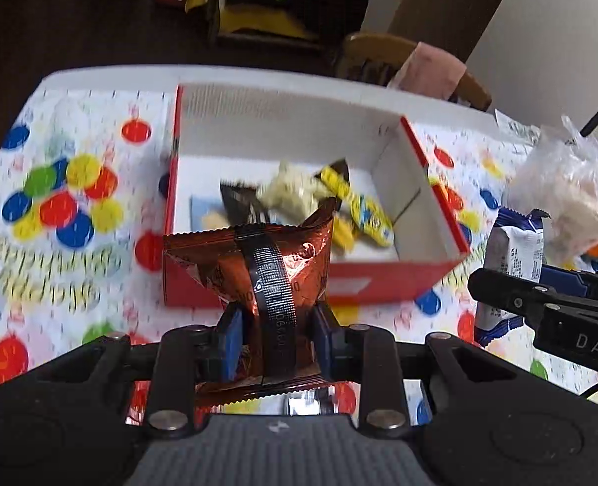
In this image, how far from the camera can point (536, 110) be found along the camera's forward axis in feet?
3.169

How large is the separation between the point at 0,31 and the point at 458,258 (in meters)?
2.783

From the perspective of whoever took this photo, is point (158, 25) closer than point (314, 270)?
No

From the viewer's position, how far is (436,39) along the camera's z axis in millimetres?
2245

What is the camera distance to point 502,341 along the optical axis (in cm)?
42.6

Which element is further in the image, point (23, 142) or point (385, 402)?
point (23, 142)

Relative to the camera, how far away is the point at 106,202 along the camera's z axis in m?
0.373

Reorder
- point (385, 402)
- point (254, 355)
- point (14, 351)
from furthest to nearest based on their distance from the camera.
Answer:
1. point (14, 351)
2. point (254, 355)
3. point (385, 402)

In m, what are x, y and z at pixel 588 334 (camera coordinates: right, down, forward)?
(0.121, 0.040, 0.117)

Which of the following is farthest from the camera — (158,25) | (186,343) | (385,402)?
(158,25)

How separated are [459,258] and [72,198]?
41.3cm

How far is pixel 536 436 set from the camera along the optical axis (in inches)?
1.96

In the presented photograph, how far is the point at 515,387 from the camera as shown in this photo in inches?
2.59

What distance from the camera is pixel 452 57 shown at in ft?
2.758

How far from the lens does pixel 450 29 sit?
7.173ft

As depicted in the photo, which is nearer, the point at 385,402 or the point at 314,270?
the point at 385,402

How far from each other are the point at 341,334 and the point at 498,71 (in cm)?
135.4

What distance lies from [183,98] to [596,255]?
2.610ft

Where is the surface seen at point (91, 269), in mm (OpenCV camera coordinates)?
(-205, 28, 326)

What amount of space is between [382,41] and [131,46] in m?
1.571

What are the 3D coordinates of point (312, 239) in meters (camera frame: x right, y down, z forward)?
(0.006, -0.001, 0.156)

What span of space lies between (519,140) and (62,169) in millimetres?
939

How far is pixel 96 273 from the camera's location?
1.069 ft
